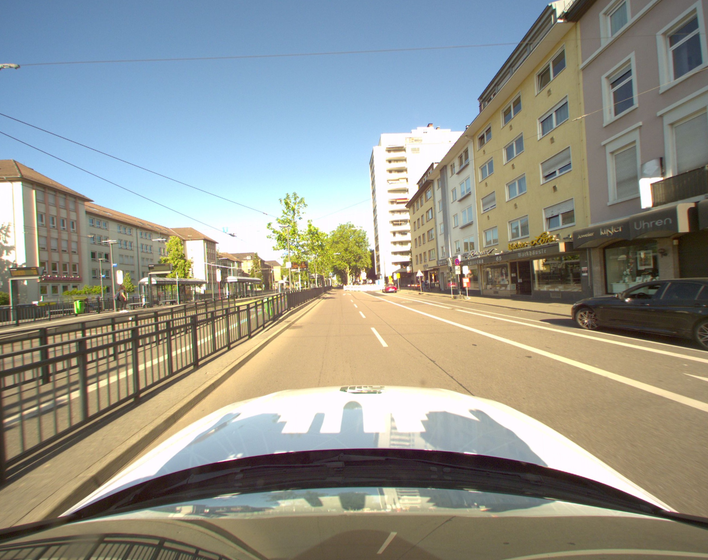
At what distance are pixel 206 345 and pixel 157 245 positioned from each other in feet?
267

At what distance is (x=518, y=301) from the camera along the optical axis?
1717 centimetres

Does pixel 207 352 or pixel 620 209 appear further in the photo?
pixel 620 209

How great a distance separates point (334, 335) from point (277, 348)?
201 centimetres

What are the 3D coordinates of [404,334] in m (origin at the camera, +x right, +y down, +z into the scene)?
(1.55, 1.62, 8.22)

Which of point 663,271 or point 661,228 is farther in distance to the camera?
point 663,271

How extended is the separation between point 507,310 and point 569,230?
595 centimetres

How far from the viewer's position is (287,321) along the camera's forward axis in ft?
37.1

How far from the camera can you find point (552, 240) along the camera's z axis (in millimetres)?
14241

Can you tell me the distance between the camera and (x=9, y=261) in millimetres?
36216

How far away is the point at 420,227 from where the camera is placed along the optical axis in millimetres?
41642

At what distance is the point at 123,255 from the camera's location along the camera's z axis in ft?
196

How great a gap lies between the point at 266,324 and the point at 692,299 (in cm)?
1107

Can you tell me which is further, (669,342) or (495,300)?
(495,300)

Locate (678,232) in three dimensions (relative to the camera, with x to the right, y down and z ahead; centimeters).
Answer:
(1070, -155, 885)

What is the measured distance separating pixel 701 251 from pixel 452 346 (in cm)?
1092

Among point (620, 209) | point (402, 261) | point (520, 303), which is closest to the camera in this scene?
point (620, 209)

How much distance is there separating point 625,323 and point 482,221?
18422mm

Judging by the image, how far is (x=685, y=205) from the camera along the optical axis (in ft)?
29.0

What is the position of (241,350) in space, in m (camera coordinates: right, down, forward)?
(-2.54, 1.57, 6.22)

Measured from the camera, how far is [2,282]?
32.4m

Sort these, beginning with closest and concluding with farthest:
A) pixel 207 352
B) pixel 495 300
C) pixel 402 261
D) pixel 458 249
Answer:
1. pixel 207 352
2. pixel 495 300
3. pixel 458 249
4. pixel 402 261

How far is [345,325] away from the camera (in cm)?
1028
